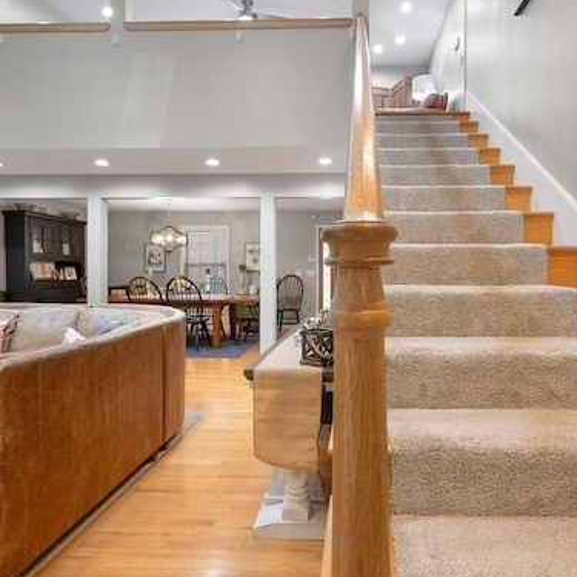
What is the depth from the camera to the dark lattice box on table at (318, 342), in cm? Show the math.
Edge pixels: (322, 311), (327, 368)
Real span across the view ≈ 25.2 cm
Span in the image = √((327 − 322)² + (368 − 311)²) = 57 px
Focal length ≈ 470 px
Distance from the camera = focal length × real span / span in the image = 470 × 25.2 / 57 = 207.8 cm
